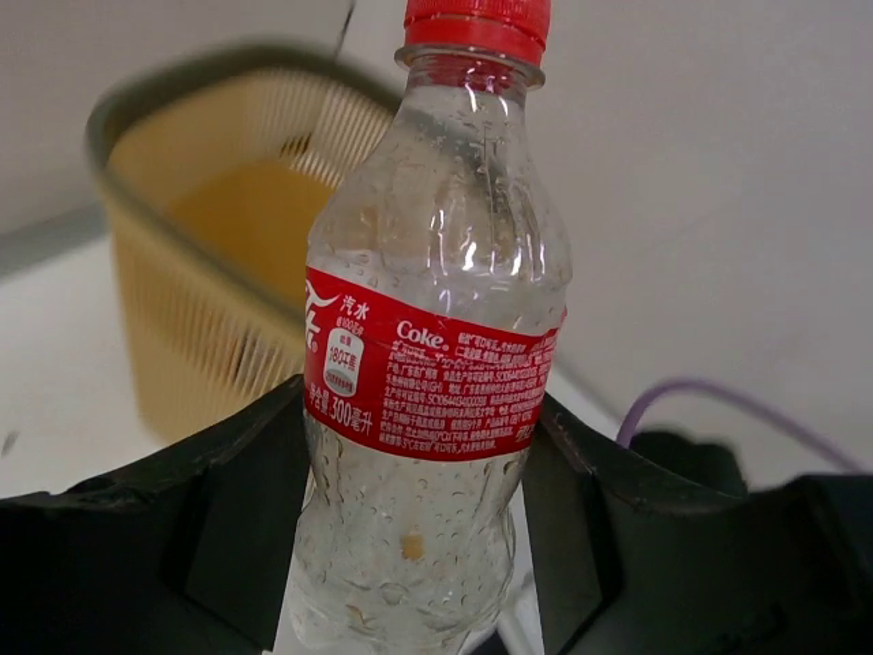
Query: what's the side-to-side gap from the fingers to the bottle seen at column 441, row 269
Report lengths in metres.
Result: 0.007m to the right.
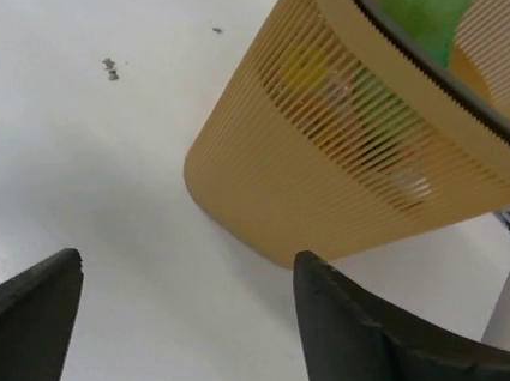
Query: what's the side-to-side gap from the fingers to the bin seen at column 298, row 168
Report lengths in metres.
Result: 0.076m to the right.
